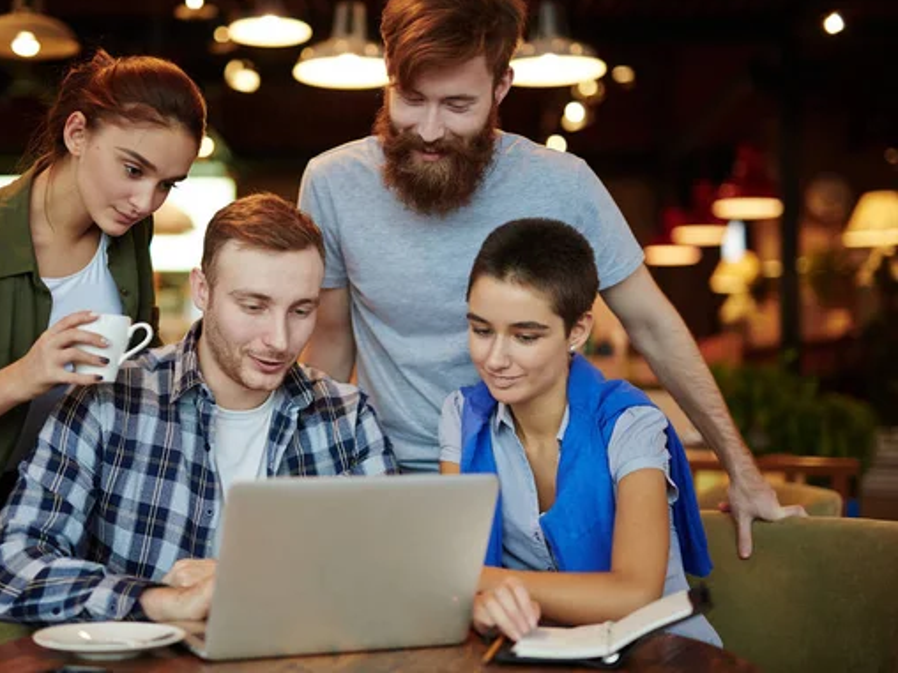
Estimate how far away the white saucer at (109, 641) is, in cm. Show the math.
Edge pixels: (31, 638), (184, 638)
Actual size ≈ 19.2 cm
Size in the image = 184 − 31 = 153 px
Focal length ≈ 1360 px
Distance = focal length × actual size / size in the image = 1360 × 19.2 / 153 = 170.7 cm
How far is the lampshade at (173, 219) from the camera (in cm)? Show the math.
Edge pixels: (153, 222), (193, 222)
Actual size ≈ 20.7 cm
Size in the image = 193 − 153 = 40 px
Distance = focal length × actual size / size in the image = 1360 × 20.7 / 40 = 703.8 cm
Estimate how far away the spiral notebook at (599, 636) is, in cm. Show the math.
Edge pixels: (486, 660), (711, 601)
Actual size ≈ 29.6 cm
Size in the image = √((711 − 486)² + (660 − 601)²) = 233 px
Distance = focal length × actual size / size in the image = 1360 × 29.6 / 233 = 172.8 cm
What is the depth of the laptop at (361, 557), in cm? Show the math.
Edge pixels: (190, 648), (495, 479)
Actual size ≈ 42.7 cm
Size in the image = √((495 − 190)² + (648 − 479)²) = 349 px
Distance = focal length × actual size / size in the image = 1360 × 42.7 / 349 = 166.4 cm
